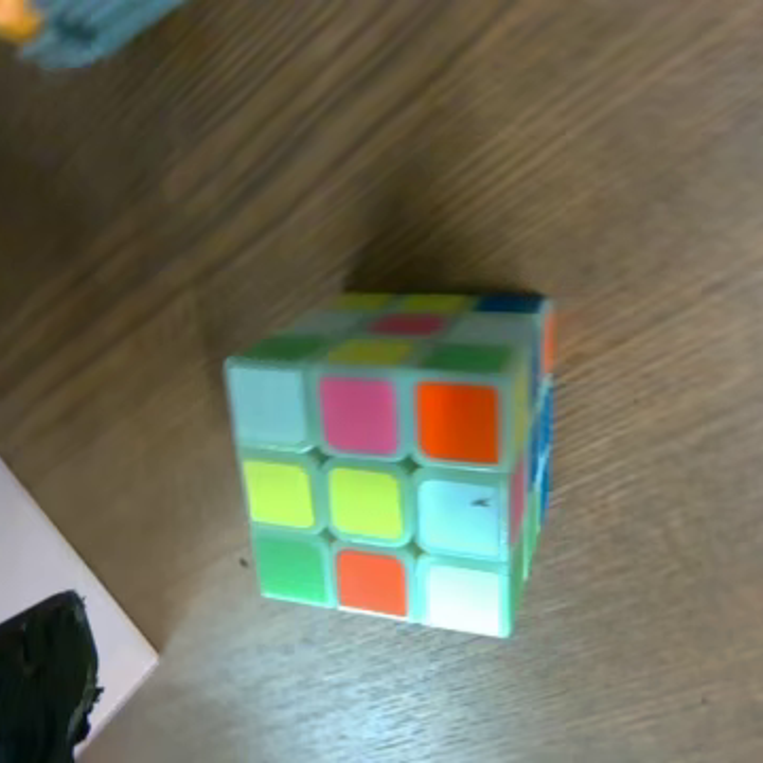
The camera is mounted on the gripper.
forward reach from the gripper tips to the colour cube at (391,399) = 0.039 metres
jaw alignment to the colour cube at (391,399) = 0.006 metres to the left; 0.016 metres up
